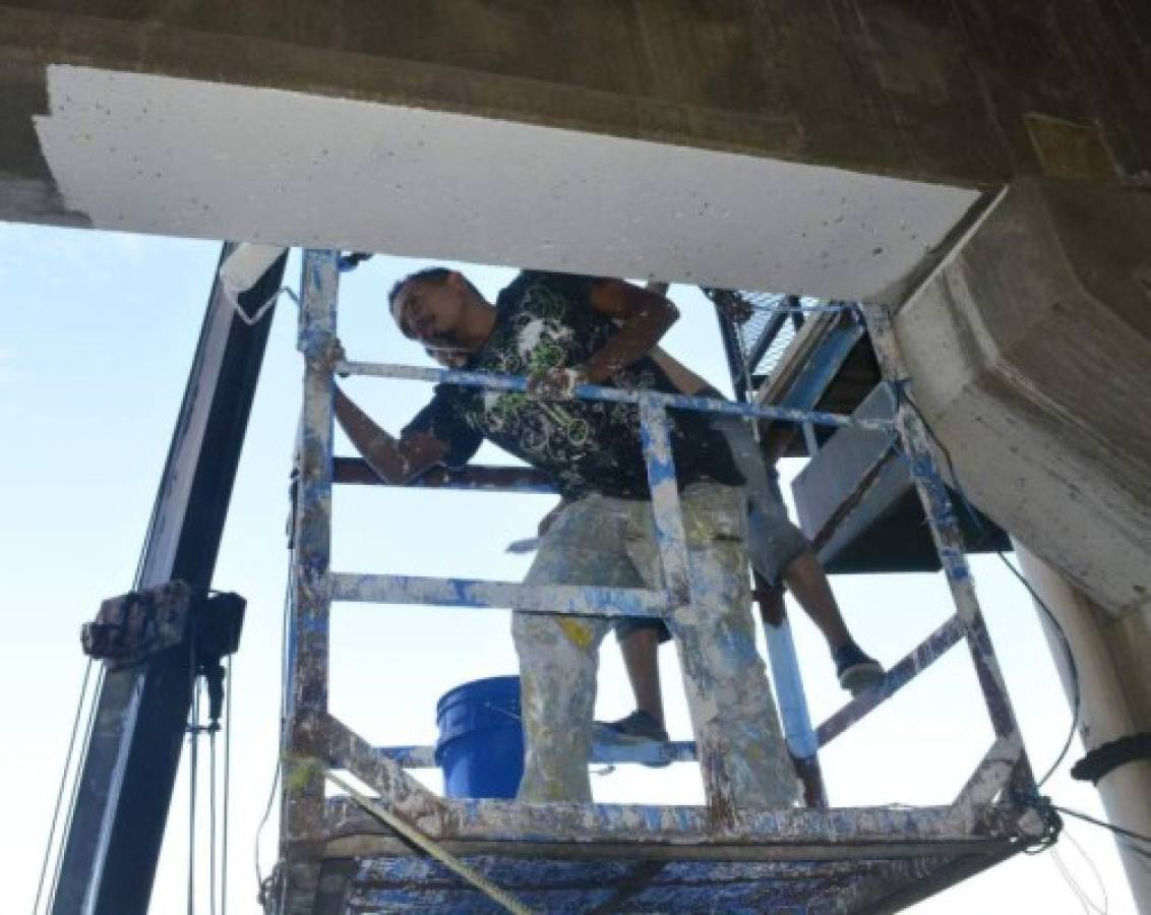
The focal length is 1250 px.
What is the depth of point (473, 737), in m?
3.754
